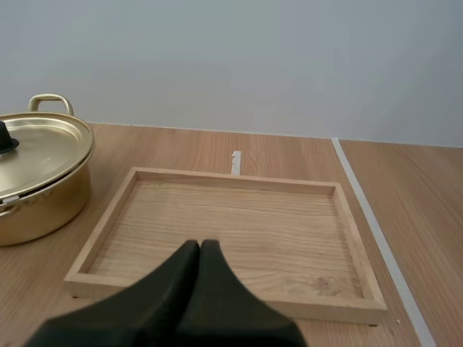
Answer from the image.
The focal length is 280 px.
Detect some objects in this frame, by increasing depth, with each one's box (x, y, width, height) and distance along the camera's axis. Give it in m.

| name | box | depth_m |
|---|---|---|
| gold metal pot | [0, 94, 94, 152] | 0.242 |
| wooden tray | [65, 168, 321, 157] | 0.282 |

